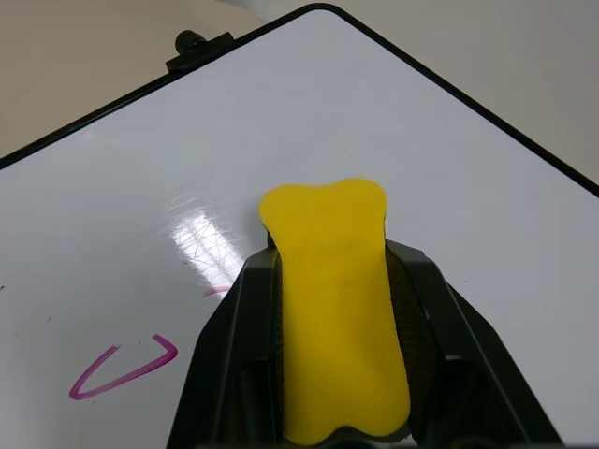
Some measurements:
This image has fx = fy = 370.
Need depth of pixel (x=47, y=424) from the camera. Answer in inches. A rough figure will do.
About 4 in from the camera.
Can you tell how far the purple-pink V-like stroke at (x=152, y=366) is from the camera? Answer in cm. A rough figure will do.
10 cm from the camera.
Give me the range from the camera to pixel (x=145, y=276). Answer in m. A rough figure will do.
Somewhere near 0.12 m.
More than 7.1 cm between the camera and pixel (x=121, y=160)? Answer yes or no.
Yes.
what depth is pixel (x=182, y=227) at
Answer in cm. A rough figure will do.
Approximately 12 cm.
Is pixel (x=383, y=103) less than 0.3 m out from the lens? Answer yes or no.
Yes.
